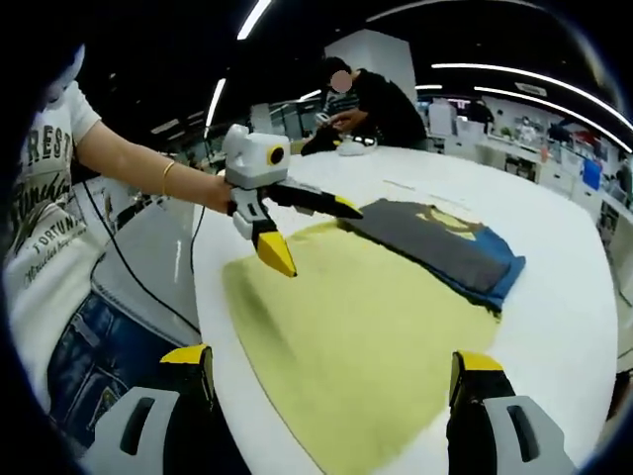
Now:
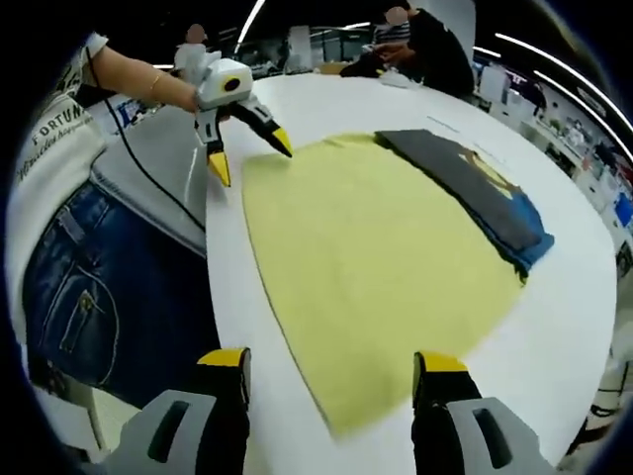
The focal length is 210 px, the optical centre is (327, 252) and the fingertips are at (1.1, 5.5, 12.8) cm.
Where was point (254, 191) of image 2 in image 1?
[237, 296]
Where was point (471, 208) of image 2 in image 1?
[435, 268]
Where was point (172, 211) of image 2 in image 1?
[167, 318]
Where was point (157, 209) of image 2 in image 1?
[154, 317]
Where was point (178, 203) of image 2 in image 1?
[171, 309]
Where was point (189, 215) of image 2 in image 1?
[183, 319]
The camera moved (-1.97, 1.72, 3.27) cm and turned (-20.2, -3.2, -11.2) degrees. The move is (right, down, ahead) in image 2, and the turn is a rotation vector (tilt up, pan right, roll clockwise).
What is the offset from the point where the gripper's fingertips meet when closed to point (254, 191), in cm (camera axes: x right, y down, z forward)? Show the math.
In image 1: (237, 296)
Lens distortion: too large to triangulate
Depth by eye ≈ 25.8 cm
Right of the camera ≈ -9.6 cm
Down from the camera ≈ -8.0 cm
Offset = (right, down, depth) − fingertips = (-9.6, -8.0, 25.8) − (1.1, 5.5, 12.8) = (-10.7, -13.5, 13.0) cm
Would the fingertips close on that exact spot? no
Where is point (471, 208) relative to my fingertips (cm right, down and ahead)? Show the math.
In image 1: (435, 268)
Lens distortion: too large to triangulate
Depth by eye ≈ 21.9 cm
Right of the camera ≈ 18.4 cm
Down from the camera ≈ -5.6 cm
Offset = (right, down, depth) − fingertips = (18.4, -5.6, 21.9) − (1.1, 5.5, 12.8) = (17.3, -11.1, 9.1) cm
Would the fingertips close on that exact spot? no
